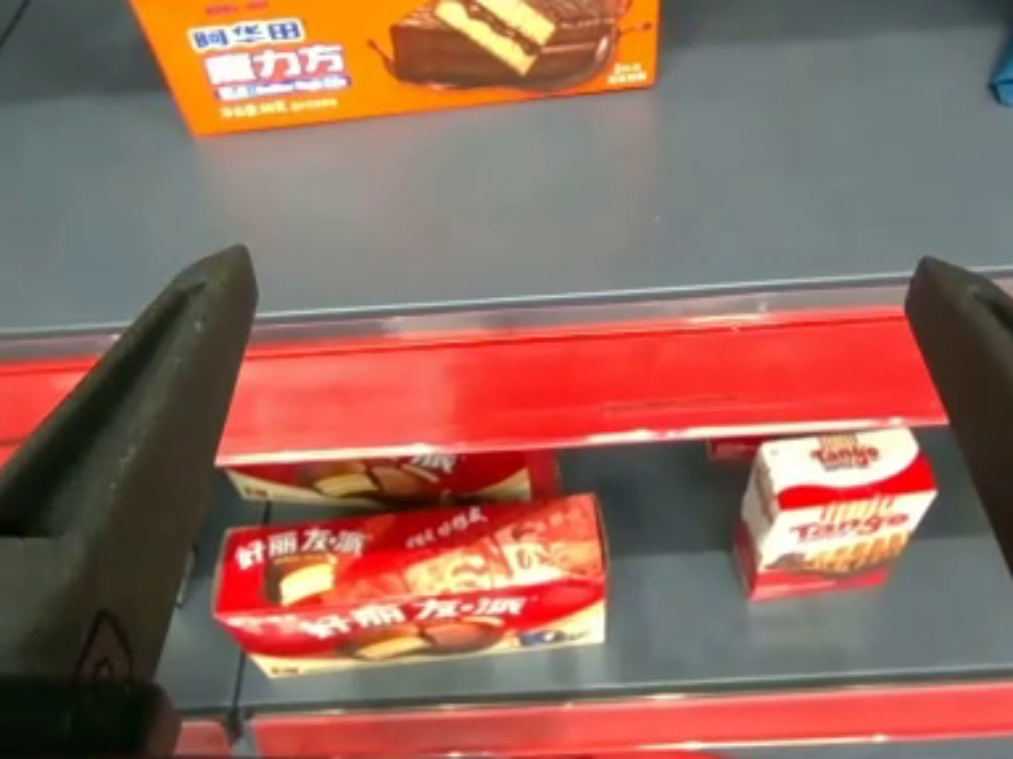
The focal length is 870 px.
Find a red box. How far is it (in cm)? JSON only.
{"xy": [410, 583], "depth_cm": 52.5}
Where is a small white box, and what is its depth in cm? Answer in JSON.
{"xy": [834, 502], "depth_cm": 52.9}
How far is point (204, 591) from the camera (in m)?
0.634
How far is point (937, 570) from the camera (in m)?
0.624
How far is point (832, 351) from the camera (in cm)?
26.2
